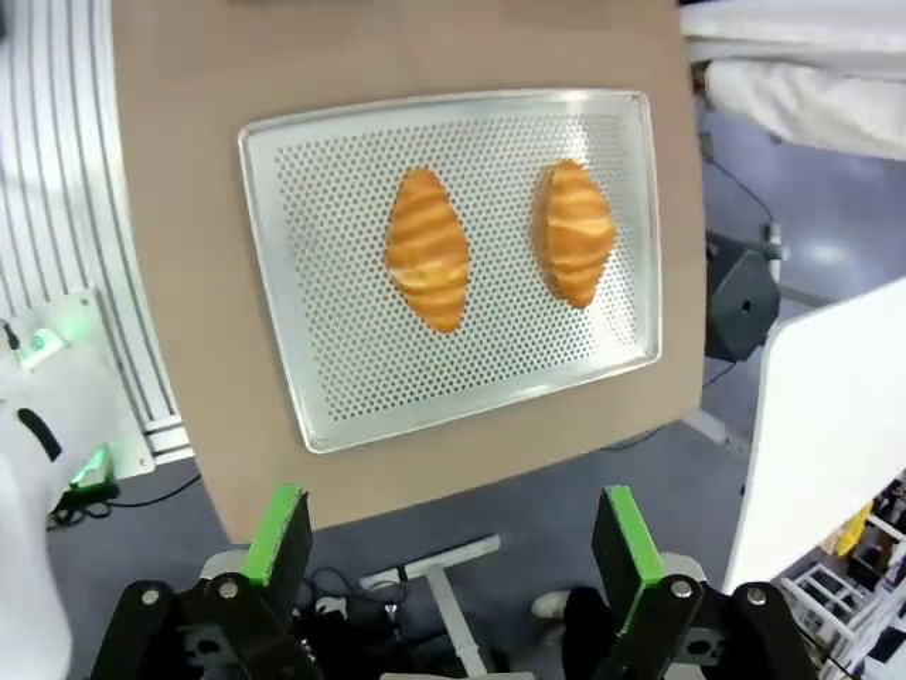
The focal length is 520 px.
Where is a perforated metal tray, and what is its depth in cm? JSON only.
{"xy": [373, 376], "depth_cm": 48.7}
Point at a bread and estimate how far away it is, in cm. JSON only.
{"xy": [426, 258], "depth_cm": 42.3}
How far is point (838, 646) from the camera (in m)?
2.064
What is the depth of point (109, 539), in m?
1.341
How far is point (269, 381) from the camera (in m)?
0.458
